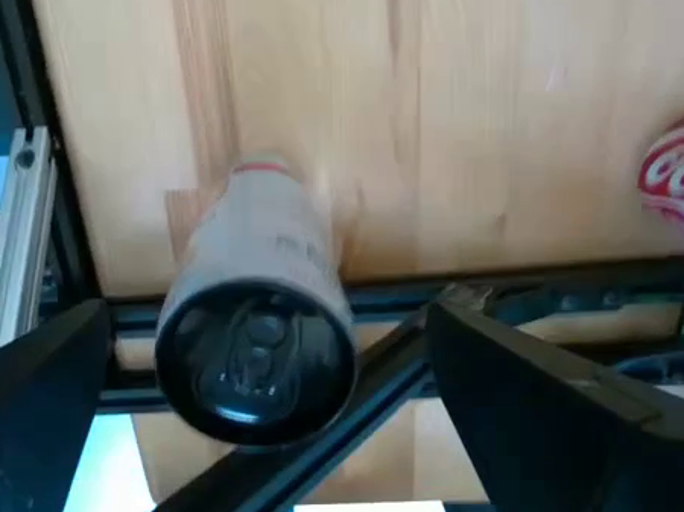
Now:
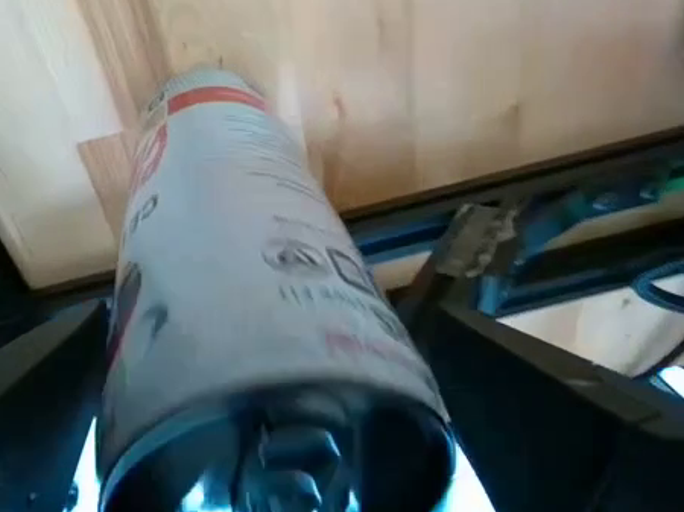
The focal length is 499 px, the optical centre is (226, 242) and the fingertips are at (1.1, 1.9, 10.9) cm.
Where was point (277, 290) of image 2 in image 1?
[273, 248]
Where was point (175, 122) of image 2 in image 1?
[237, 176]
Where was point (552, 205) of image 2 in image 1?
[524, 296]
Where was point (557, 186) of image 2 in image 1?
[530, 283]
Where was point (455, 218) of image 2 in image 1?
[441, 292]
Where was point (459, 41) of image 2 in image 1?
[456, 161]
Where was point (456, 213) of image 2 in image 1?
[443, 289]
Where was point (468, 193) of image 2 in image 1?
[456, 279]
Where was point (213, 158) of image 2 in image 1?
[257, 193]
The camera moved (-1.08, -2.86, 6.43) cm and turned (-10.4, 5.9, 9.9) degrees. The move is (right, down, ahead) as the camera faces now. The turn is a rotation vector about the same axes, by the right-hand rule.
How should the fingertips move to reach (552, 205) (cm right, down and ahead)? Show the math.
Match in image 1: (524, 296)
Lens distortion: small
With the camera's turn undone = (524, 296) rotated by (10.4, -5.9, -9.9) degrees = (457, 160)
Shift in x = 457 - 552 = -95 px
Pixels from centre = 457 - 226 = 231 px
Depth = (focal length × move right - pixels from centre × move ahead) / shift = (499 × (-1.08) - 231 × 6.43) / (-95) = (-538.92 - 1485.33) / (-95) = -2024.25 / (-95) = 21.3 cm
Right of the camera ≈ 14.1 cm
Down from the camera ≈ -1.6 cm
From the fingertips = (right, down, depth) - fingertips = (14.1, -1.6, 21.3) - (1.1, 1.9, 10.9) = (13.0, -3.5, 10.4) cm
Between the fingers? no
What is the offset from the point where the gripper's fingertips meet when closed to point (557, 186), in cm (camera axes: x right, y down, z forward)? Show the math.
Match in image 1: (530, 283)
Lens distortion: small
With the camera's turn undone = (530, 283) rotated by (10.4, -5.9, -9.9) degrees = (461, 146)
Shift in x = 461 - 557 = -96 px
Pixels from centre = 461 - 226 = 235 px
Depth = (focal length × move right - pixels from centre × move ahead) / shift = (499 × (-1.08) - 235 × 6.43) / (-96) = (-538.92 - 1511.05) / (-96) = -2049.97 / (-96) = 21.4 cm
Right of the camera ≈ 14.4 cm
Down from the camera ≈ -2.5 cm
From the fingertips = (right, down, depth) - fingertips = (14.4, -2.5, 21.4) - (1.1, 1.9, 10.9) = (13.3, -4.4, 10.5) cm
Between the fingers? no
